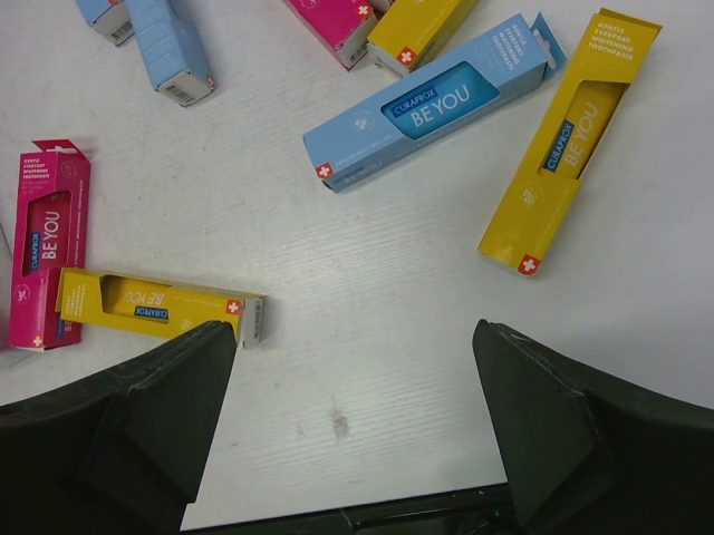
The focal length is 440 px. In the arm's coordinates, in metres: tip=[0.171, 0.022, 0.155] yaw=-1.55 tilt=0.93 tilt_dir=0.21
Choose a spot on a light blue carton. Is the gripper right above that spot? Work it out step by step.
Light blue carton: pixel (504, 64)
Going straight down, the gripper lands at: (405, 301)
Error right in the picture ~ 0.065 m
Error up in the picture ~ 0.147 m
Picture right, in the arm's axes = (cos(yaw), sin(yaw)) = (cos(-1.55), sin(-1.55)) = (0.021, -1.000)
Picture up, in the arm's axes = (-sin(yaw), cos(yaw)) = (1.000, 0.021)
Move = error right * picture right + error up * picture up = 0.065 * (0.021, -1.000) + 0.147 * (1.000, 0.021) = (0.148, -0.062) m
New position = tip + move = (0.171, 0.022) + (0.148, -0.062) = (0.319, -0.040) m
Length of the move = sqrt(0.148**2 + (-0.062)**2) = 0.160 m
Lined up (within 0.02 m)? 0.160 >= 0.02, so no
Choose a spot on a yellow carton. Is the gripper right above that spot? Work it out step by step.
Yellow carton: pixel (616, 44)
Going straight down, the gripper lands at: (405, 301)
Error right in the picture ~ 0.126 m
Error up in the picture ~ 0.152 m
Picture right, in the arm's axes = (cos(yaw), sin(yaw)) = (cos(-1.55), sin(-1.55)) = (0.021, -1.000)
Picture up, in the arm's axes = (-sin(yaw), cos(yaw)) = (1.000, 0.021)
Move = error right * picture right + error up * picture up = 0.126 * (0.021, -1.000) + 0.152 * (1.000, 0.021) = (0.155, -0.123) m
New position = tip + move = (0.171, 0.022) + (0.155, -0.123) = (0.326, -0.101) m
Length of the move = sqrt(0.155**2 + (-0.123)**2) = 0.198 m
Lined up (within 0.02 m)? 0.198 >= 0.02, so no
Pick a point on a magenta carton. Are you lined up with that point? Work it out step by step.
Magenta carton: pixel (52, 190)
Going straight down, the gripper lands at: (405, 301)
Error right in the picture ~ -0.279 m
Error up in the picture ~ 0.085 m
Picture right, in the arm's axes = (cos(yaw), sin(yaw)) = (cos(-1.55), sin(-1.55)) = (0.021, -1.000)
Picture up, in the arm's axes = (-sin(yaw), cos(yaw)) = (1.000, 0.021)
Move = error right * picture right + error up * picture up = -0.279 * (0.021, -1.000) + 0.085 * (1.000, 0.021) = (0.079, 0.281) m
New position = tip + move = (0.171, 0.022) + (0.079, 0.281) = (0.250, 0.303) m
Length of the move = sqrt(0.079**2 + 0.281**2) = 0.292 m
Lined up (within 0.02 m)? 0.292 >= 0.02, so no
